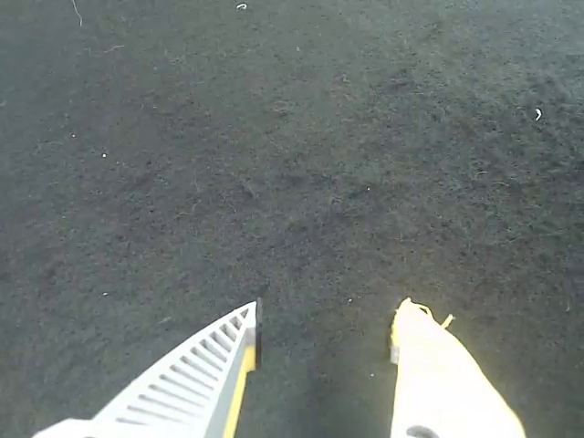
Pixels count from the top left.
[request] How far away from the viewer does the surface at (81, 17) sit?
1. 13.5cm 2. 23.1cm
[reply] 2
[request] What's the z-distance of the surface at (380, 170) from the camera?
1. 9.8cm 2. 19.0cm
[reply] 2
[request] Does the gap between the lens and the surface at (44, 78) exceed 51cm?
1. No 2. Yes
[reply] 1
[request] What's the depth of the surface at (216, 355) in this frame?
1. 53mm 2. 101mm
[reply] 2
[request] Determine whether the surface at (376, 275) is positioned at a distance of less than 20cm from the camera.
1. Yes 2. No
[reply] 1
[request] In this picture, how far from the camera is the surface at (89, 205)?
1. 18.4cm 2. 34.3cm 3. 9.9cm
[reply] 1
